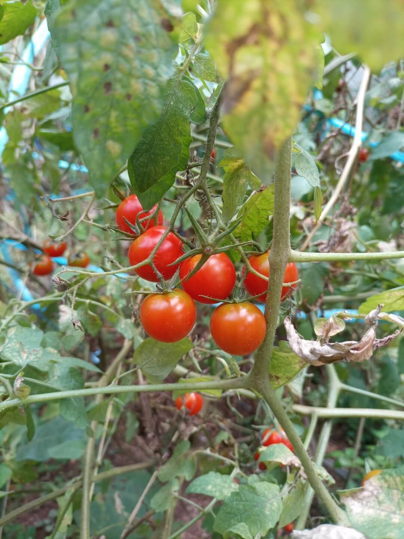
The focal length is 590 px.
Give me the width of the ripe tomato near (208, 277), please. [inches] A rough figure will do.
Answer:
1 in.
Guess how far the ripe tomato near (208, 277) is from the lens. [inches] A rough figure will do.
Answer:
11 in.
If I'm looking through this camera, how far away is the red cherry tomato near (238, 328) (inches)? A rough figure will do.
Answer:
11 in.
Actual length of the cluster of cherry tomatoes near (198, 286), please. [inches] A rough figure will do.
Answer:
4 in.
